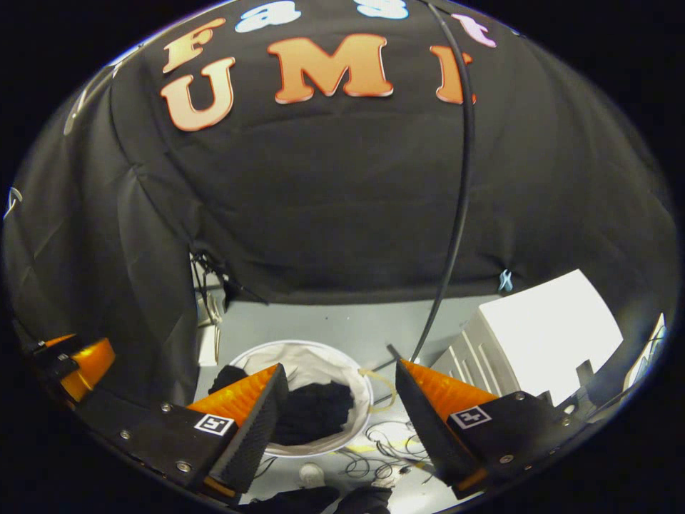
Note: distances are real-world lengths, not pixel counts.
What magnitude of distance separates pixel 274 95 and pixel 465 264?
1.162 metres

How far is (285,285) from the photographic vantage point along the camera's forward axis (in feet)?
3.997

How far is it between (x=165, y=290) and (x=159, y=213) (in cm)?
41.2

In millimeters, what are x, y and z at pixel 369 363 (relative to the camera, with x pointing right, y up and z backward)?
(139, -592, -1002)

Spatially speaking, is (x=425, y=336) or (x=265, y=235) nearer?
(x=425, y=336)

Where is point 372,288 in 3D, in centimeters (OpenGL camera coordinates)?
(16.3, -19.3, -123.2)

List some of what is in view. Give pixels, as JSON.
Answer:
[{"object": "clothes", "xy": [312, 411]}, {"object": "hamper", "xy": [333, 443]}]

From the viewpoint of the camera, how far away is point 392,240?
96.6 centimetres

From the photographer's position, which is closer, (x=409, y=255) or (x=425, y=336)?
(x=425, y=336)

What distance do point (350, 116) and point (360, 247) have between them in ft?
2.021

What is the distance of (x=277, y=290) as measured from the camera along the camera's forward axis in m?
1.245

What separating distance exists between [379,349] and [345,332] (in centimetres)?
21.3

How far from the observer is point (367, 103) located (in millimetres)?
547

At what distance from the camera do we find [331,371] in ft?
1.890

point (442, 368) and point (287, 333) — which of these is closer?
point (442, 368)

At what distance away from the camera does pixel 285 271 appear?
1.127 metres

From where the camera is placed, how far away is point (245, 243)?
0.980 m

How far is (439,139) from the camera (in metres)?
0.628
